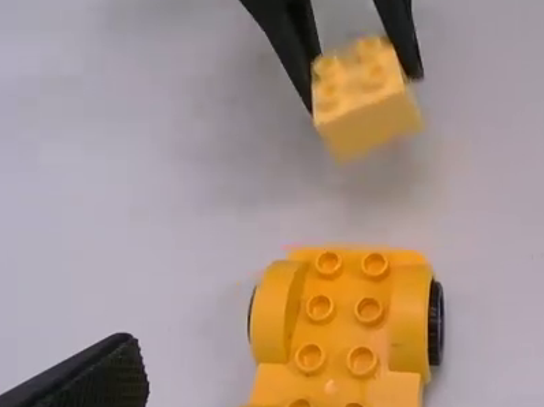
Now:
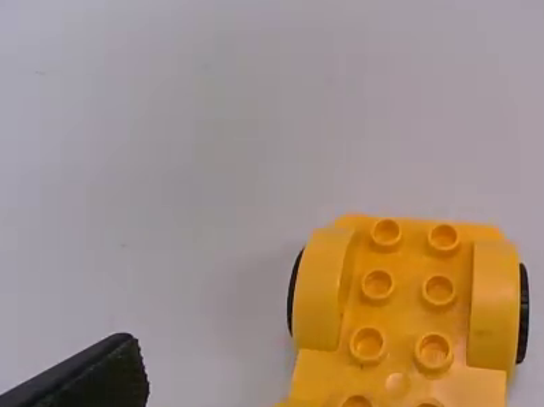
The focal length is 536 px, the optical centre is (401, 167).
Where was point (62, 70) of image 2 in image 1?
[64, 125]
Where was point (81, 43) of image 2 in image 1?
[79, 97]
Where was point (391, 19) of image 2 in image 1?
hidden
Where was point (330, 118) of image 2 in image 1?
[293, 154]
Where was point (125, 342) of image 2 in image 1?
on the gripper
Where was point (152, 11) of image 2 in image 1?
[139, 62]
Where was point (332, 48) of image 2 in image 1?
hidden
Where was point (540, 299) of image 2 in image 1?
[466, 307]
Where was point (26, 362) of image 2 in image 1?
hidden
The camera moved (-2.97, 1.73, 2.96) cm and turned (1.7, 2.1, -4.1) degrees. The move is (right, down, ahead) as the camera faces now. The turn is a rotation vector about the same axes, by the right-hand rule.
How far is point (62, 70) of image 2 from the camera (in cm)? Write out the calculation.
Same point in image 1: (64, 125)
Lens distortion: small
Corrected for the turn = (64, 125) rotated by (-1.7, -2.1, 4.1) degrees = (40, 115)
Disparity in y = 115 − 70 = 45 px
Pixels from centre = 115 − 167 = -52 px
Depth = (focal length × move down − pixels from centre × move ahead) / disparity = (536 × 1.73 − (-52) × 2.96) / 45 = (927.28 − (-153.92)) / 45 = 1081.2 / 45 = 24.0 cm
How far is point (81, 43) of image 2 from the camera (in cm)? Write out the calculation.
Same point in image 1: (79, 97)
Lens distortion: small
Corrected for the turn = (79, 97) rotated by (-1.7, -2.1, 4.1) degrees = (59, 88)
Disparity in y = 88 − 43 = 45 px
Pixels from centre = 88 − 167 = -79 px
Depth = (focal length × move down − pixels from centre × move ahead) / disparity = (536 × 1.73 − (-79) × 2.96) / 45 = (927.28 − (-233.84)) / 45 = 1161.12 / 45 = 25.8 cm
